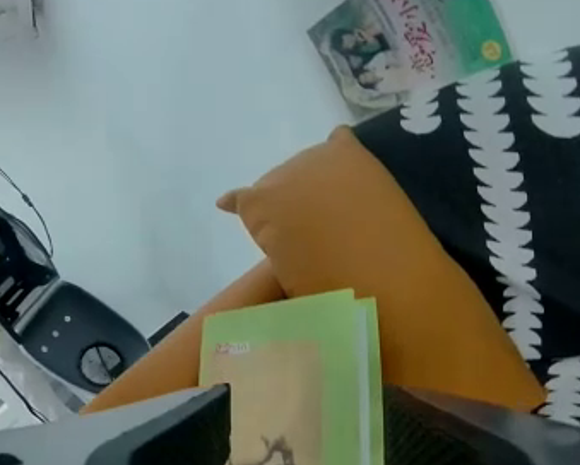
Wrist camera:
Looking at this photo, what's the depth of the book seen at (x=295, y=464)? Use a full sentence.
The distance between the lens and the book seen at (x=295, y=464) is 0.114 metres.
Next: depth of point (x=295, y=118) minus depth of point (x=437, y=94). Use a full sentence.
Measured from the camera, point (x=295, y=118) sits behind point (x=437, y=94) by 0.192 metres.
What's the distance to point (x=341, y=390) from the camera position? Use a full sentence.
Measured from the camera, point (x=341, y=390) is 0.123 metres away.
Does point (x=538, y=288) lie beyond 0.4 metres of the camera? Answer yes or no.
no
